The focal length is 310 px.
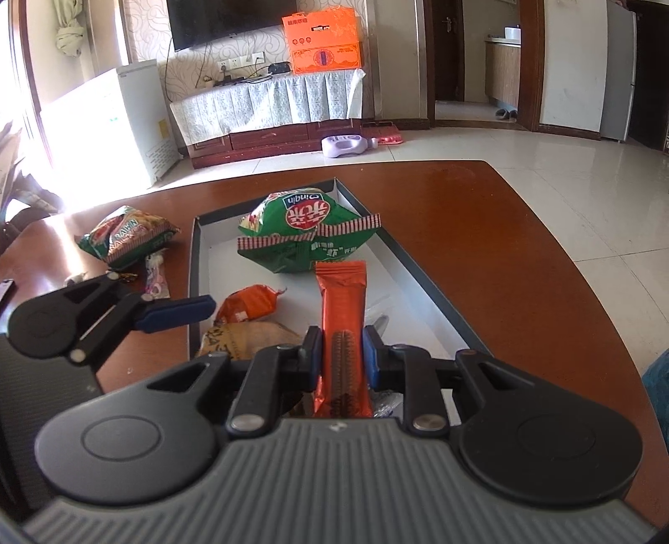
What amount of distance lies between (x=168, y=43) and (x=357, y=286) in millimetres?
2547

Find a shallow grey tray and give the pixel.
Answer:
[422, 280]

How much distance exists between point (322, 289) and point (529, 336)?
0.174m

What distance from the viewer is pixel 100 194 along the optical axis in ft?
5.642

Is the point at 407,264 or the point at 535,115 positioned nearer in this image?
the point at 407,264

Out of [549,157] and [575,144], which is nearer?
[549,157]

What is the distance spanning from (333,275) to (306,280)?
4.84 inches

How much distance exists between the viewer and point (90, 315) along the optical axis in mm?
126

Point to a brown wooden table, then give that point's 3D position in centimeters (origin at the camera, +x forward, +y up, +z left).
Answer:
(501, 260), at (27.8, -0.4, -16.0)

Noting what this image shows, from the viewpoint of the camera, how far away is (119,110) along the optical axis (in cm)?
136.8

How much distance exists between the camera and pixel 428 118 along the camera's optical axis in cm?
207.8

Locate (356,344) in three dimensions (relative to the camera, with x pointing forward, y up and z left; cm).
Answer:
(12.3, -3.6, -0.7)

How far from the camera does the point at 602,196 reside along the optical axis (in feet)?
4.026

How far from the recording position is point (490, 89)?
2836mm

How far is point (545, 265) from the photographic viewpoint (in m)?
0.264

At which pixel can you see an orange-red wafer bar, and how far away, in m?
[341,301], 0.141 m

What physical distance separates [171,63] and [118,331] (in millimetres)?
2494

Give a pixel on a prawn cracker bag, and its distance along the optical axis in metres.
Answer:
(125,238), 0.297 metres

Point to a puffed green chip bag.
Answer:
(305, 234)

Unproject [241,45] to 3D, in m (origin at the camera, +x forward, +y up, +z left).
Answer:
(1.739, 1.489, 0.698)

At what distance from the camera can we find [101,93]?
126.3 centimetres

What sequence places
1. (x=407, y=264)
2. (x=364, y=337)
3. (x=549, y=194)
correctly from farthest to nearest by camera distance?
(x=549, y=194)
(x=407, y=264)
(x=364, y=337)
